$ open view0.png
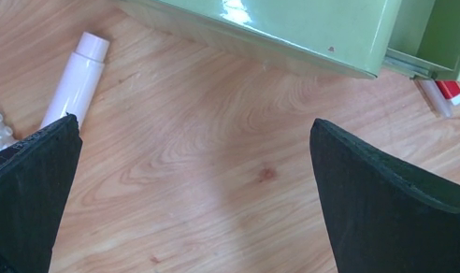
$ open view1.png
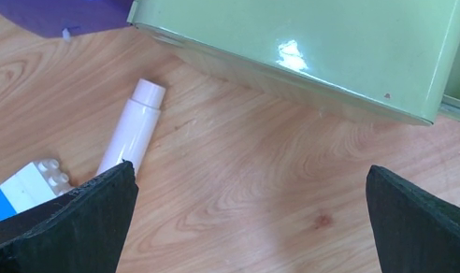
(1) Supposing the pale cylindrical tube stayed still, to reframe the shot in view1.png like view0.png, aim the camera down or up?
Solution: down
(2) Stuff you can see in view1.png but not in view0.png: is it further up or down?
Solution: up
